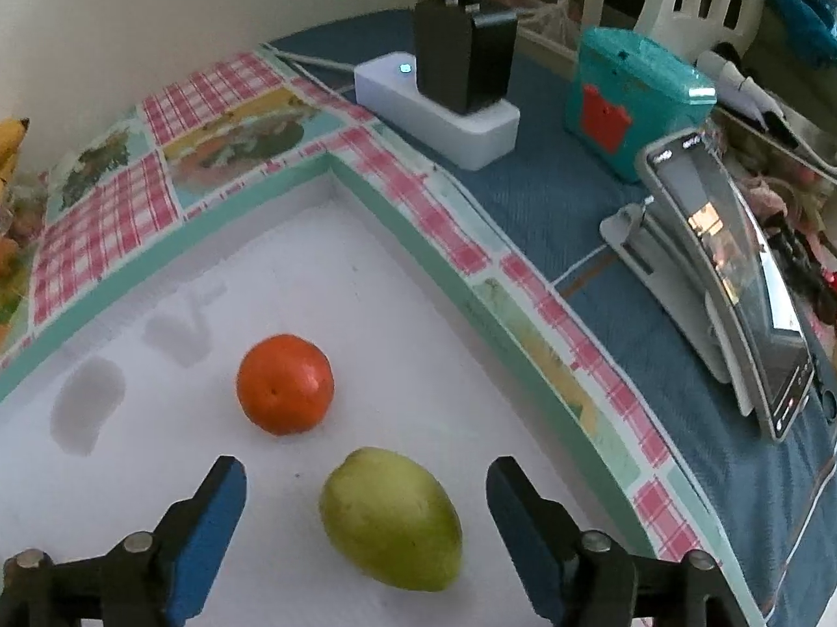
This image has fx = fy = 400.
Estimate the camera's range to the orange at (284, 385). In metres, please. No need to be exact. Just the number. -> 0.13
Estimate the camera's range to the teal box at (633, 92). In metres, please. No need to be exact. Just the number. -> 0.15
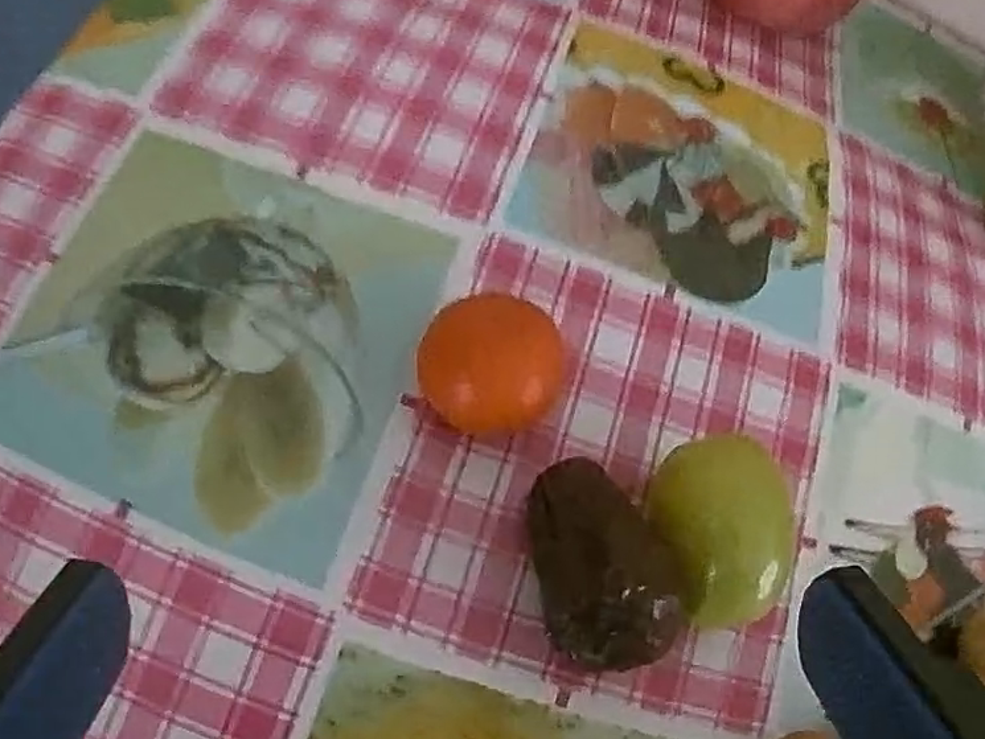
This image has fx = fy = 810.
Estimate the camera's range to the green fruit at (721, 499). In metres, please. No need to be exact. Just the number. -> 0.19
Estimate the camera's range to the glossy orange at (493, 349). In metres, please. No need to be exact. Just the number. -> 0.20
